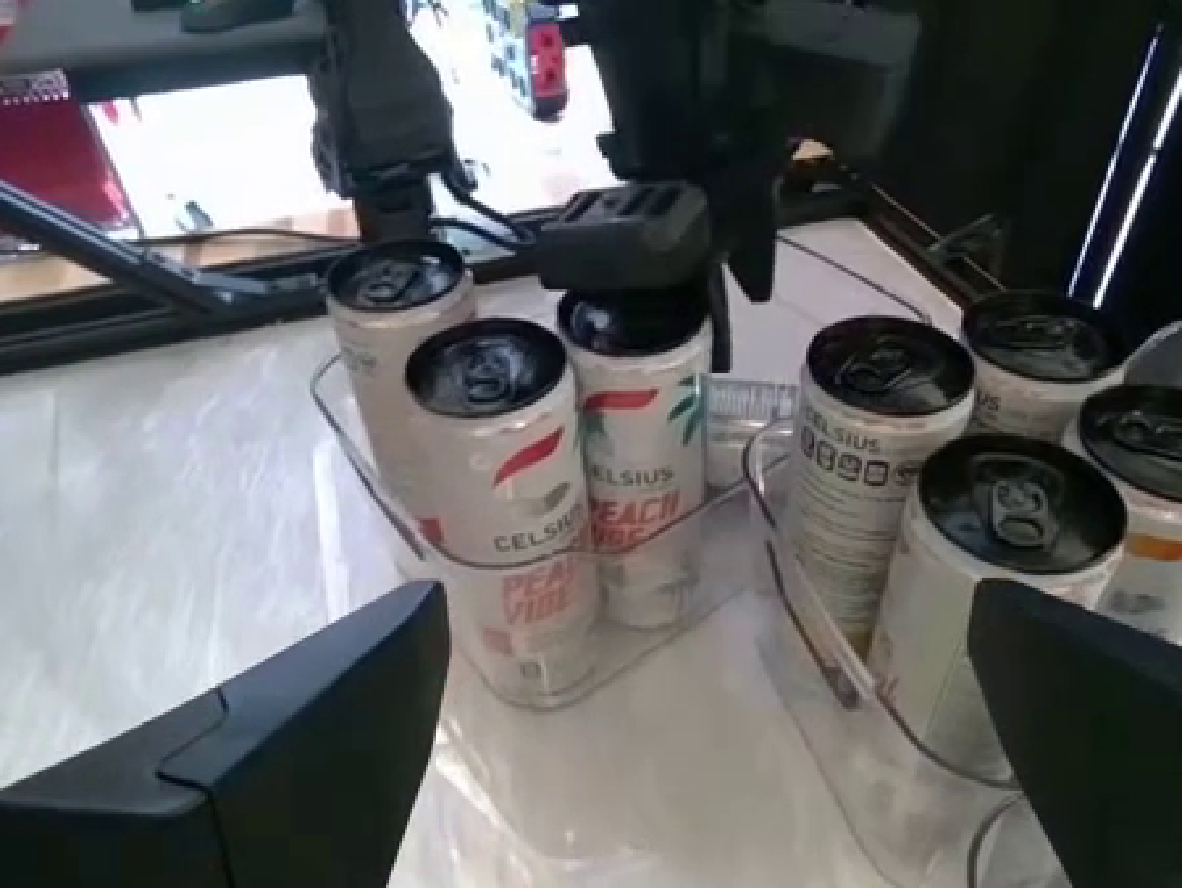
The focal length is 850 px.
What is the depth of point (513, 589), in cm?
31.5
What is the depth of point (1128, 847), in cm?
7.8
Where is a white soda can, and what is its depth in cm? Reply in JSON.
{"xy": [495, 390], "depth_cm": 27.1}
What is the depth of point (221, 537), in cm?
45.8
